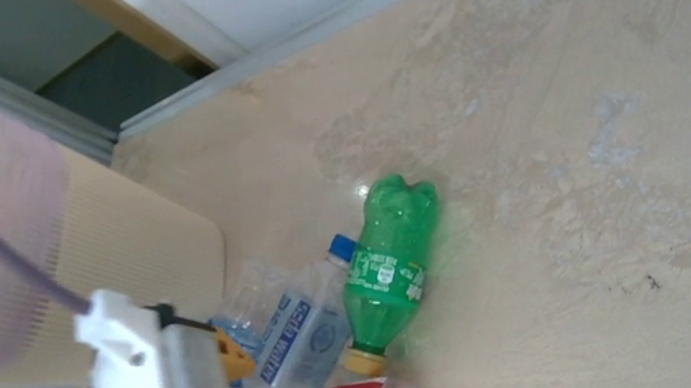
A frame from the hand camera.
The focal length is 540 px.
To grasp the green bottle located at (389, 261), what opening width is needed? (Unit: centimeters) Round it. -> Around 6 cm across.
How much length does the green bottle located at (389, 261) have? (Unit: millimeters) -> Probably 152 mm.
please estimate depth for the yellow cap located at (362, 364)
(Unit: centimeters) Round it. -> It's about 42 cm away.
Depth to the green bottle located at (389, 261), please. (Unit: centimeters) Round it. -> Close to 41 cm.
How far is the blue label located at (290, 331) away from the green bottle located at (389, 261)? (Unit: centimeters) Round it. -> Approximately 11 cm.
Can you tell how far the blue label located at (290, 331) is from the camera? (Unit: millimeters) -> Depth: 455 mm.
